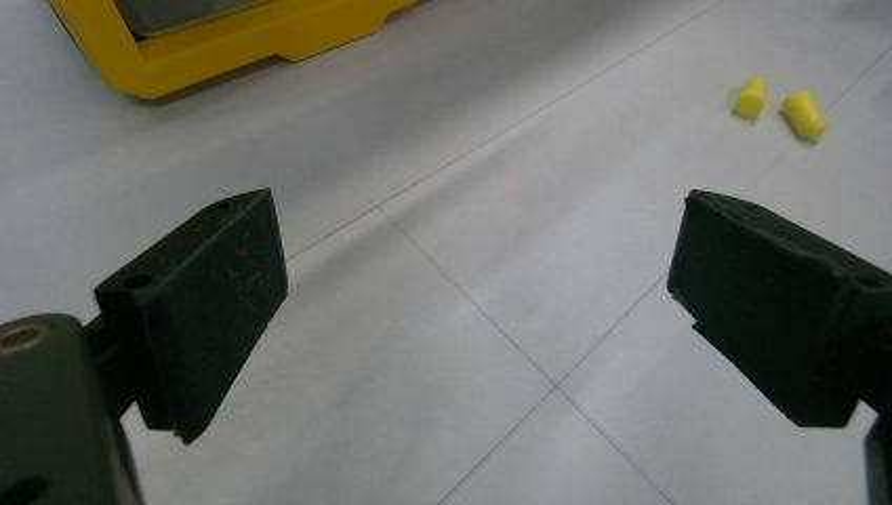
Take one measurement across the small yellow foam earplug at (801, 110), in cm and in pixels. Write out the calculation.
Physical size ≈ 2.7 cm
Edge pixels: (793, 93), (817, 140)
Size in pixels = √((817 − 793)² + (140 − 93)²) = 53 px
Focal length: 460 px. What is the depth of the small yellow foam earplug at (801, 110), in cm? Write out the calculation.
Depth = focal length × physical size ÷ size in pixels = 460 × 2.7 ÷ 53 = 23.4 cm
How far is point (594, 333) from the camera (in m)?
0.153
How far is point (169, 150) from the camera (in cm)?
18.4
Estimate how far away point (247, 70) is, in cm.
21.5
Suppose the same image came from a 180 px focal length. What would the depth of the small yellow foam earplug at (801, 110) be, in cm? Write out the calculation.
Depth = focal length × physical size ÷ size in pixels = 180 × 2.7 ÷ 53 = 9.2 cm
